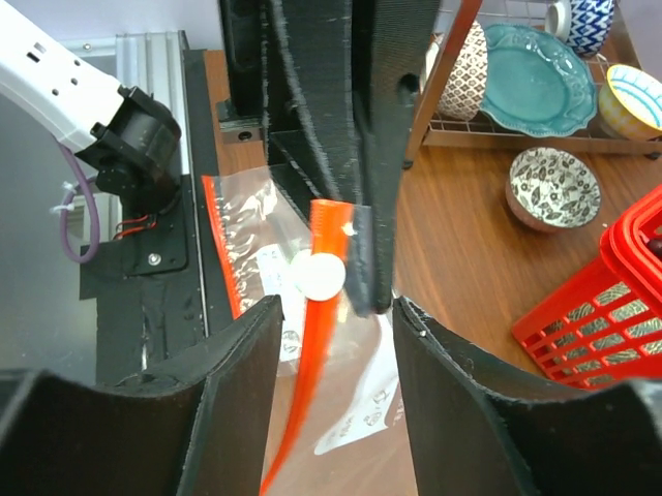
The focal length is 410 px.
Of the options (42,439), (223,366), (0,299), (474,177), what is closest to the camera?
(42,439)

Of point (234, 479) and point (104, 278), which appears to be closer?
point (234, 479)

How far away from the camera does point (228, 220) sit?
49.7 centimetres

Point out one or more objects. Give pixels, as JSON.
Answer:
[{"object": "clear crinkly zip-top bag", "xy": [352, 408]}]

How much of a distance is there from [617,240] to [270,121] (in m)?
0.231

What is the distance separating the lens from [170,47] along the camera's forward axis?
0.606 metres

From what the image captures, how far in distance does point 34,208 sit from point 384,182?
509 millimetres

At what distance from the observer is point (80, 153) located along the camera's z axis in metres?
0.374

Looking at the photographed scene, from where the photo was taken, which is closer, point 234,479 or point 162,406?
point 162,406

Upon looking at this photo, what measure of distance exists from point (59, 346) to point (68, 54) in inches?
11.13

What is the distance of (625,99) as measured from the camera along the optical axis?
1.836 ft

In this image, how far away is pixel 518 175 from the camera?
0.535 metres

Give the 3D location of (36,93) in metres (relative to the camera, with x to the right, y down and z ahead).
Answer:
(-0.240, -0.128, 0.319)

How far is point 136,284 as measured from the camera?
452mm

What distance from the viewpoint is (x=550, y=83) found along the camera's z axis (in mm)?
576

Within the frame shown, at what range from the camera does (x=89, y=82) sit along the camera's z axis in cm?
34.5

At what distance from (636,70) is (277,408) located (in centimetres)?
65.1

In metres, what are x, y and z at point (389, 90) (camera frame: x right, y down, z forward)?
(0.016, -0.051, 0.126)
